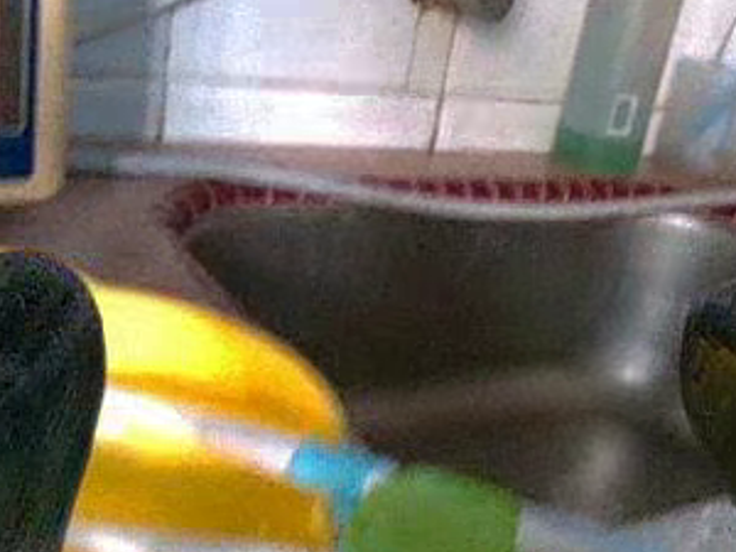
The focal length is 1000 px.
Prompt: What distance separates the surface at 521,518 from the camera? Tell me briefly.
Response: About 5.9 inches from the camera.

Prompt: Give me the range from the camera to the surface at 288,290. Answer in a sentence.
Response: It's roughly 20.6 inches from the lens.

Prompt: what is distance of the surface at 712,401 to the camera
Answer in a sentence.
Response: It's roughly 3.9 inches from the lens.

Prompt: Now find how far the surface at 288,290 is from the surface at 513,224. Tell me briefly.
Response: 5.8 inches

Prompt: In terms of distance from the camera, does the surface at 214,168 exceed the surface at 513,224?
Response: no

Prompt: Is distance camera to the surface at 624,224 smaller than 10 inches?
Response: no

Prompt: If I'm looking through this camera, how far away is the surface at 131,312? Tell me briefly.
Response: 9.1 inches.

